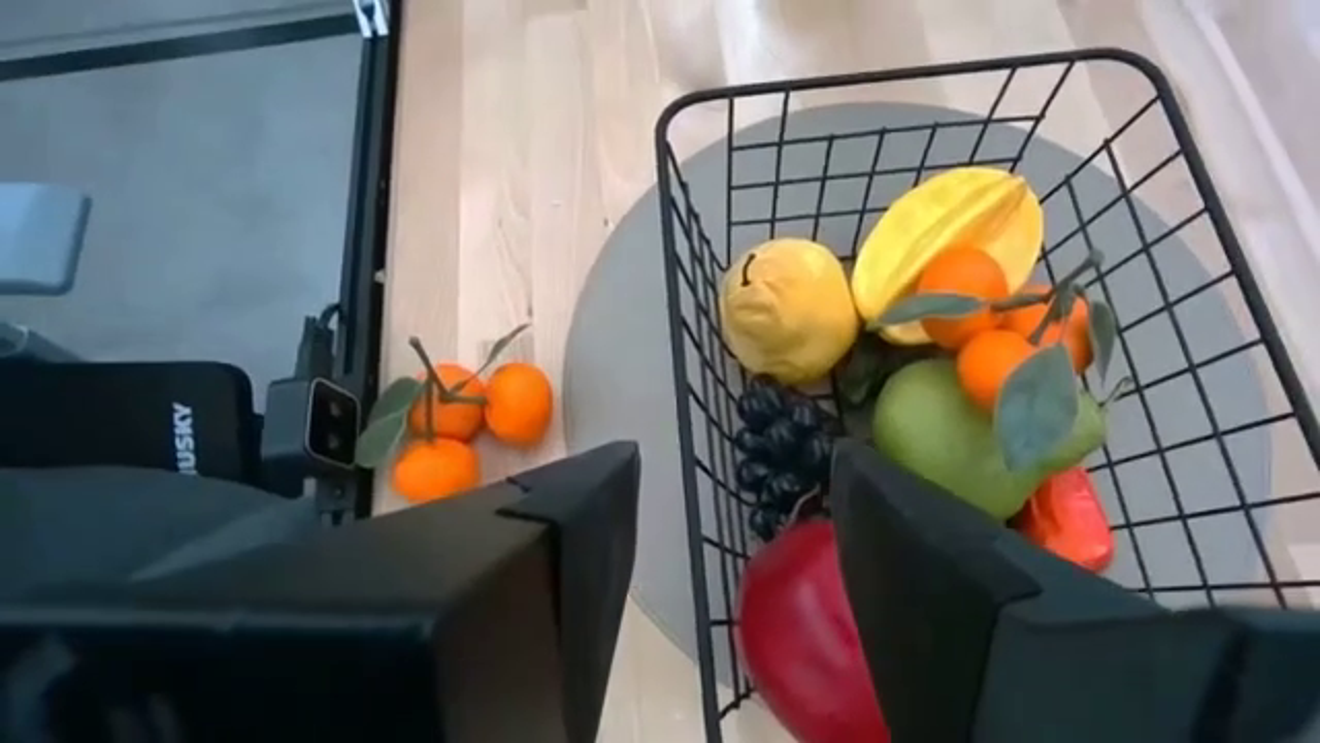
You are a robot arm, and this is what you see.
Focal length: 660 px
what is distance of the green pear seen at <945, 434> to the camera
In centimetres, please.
Maybe 28.1 cm.
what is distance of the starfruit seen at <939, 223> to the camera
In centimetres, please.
Maybe 31.2 cm.
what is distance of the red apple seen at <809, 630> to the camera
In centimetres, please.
Maybe 20.8 cm.
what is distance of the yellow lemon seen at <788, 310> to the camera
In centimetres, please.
Maybe 30.7 cm.
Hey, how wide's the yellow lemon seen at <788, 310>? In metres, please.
Around 0.066 m across.
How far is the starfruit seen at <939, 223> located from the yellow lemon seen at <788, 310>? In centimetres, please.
I'd say 8.4 cm.
